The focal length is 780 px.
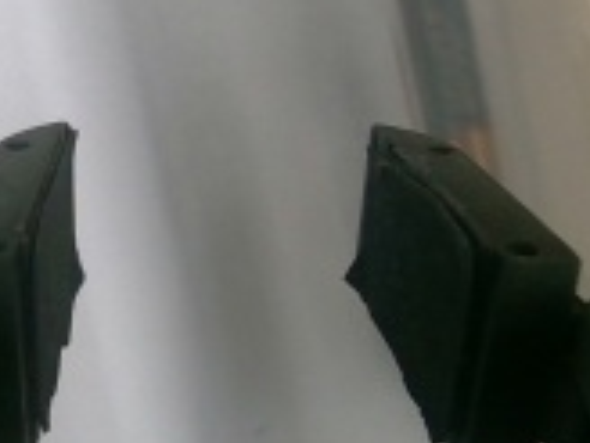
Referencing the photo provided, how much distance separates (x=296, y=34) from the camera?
0.665 ft

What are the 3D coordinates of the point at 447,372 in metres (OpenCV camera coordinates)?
(0.015, 0.016, 0.088)

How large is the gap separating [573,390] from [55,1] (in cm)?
15.3

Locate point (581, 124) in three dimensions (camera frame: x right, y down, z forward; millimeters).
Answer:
(72, -26, 216)

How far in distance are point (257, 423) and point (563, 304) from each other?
14.5cm

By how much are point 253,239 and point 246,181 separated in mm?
15

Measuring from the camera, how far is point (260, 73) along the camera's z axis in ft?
0.661

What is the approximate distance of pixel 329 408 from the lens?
218 millimetres

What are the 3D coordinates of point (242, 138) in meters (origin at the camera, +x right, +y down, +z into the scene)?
(-0.014, -0.022, 0.203)

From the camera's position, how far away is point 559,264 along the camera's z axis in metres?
0.080

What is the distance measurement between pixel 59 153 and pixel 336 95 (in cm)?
11.8

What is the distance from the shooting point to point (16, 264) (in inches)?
2.90

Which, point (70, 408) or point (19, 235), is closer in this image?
point (19, 235)

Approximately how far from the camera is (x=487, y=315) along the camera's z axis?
0.267ft

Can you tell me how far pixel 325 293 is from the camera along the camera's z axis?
0.700 feet

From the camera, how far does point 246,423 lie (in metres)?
0.212

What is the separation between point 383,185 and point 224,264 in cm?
10.7

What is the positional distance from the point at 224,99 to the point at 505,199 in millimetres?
120

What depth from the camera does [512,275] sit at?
7.9cm

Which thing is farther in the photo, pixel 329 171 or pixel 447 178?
pixel 329 171
